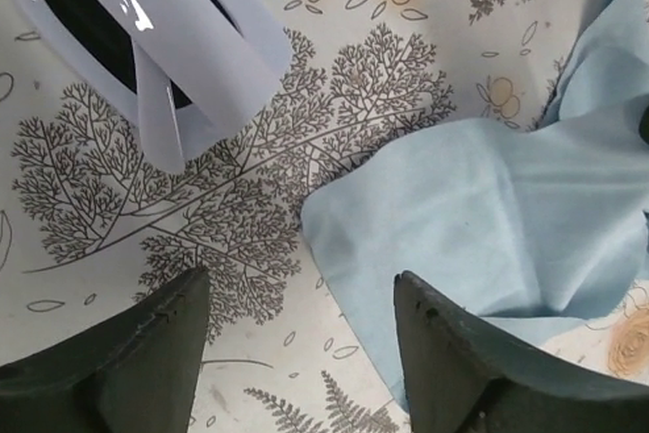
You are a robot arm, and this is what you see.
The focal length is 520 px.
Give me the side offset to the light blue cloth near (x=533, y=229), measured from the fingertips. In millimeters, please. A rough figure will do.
Looks like 88 millimetres right.
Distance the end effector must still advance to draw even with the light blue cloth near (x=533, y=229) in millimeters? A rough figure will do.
Around 41 millimetres to go.
